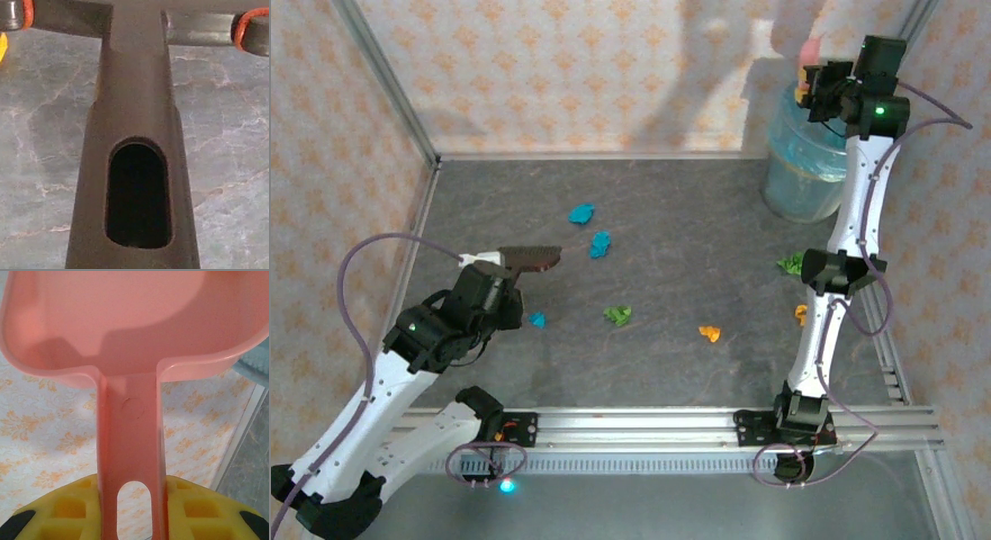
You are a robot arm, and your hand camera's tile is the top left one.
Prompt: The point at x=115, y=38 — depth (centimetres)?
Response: Maybe 12 centimetres.

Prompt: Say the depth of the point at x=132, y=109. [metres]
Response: The depth is 0.10 metres.

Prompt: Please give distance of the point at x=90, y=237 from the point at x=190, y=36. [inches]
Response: About 4 inches, straight-line.

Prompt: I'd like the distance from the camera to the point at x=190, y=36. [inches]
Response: Roughly 6 inches from the viewpoint.

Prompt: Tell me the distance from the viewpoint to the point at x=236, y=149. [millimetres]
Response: Roughly 322 millimetres.

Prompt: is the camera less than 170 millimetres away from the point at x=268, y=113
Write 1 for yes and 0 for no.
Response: 0

